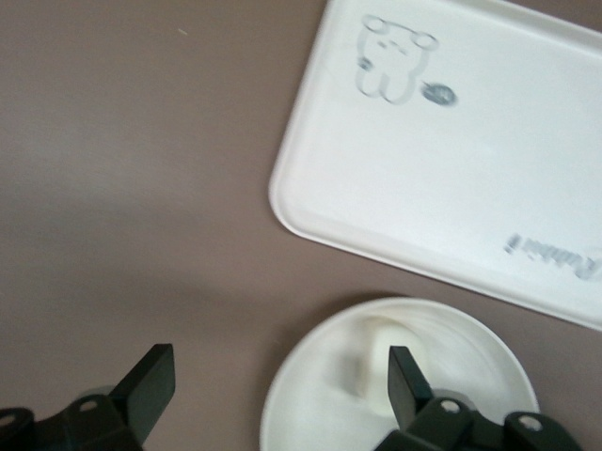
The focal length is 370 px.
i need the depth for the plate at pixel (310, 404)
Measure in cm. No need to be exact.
27 centimeters
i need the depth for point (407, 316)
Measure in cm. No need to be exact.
27 centimeters
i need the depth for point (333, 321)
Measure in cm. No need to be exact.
26 centimeters
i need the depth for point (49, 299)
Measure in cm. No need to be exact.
27 centimeters
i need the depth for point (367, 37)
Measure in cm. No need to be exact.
28 centimeters
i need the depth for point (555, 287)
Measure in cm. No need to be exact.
28 centimeters
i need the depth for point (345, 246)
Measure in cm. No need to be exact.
28 centimeters
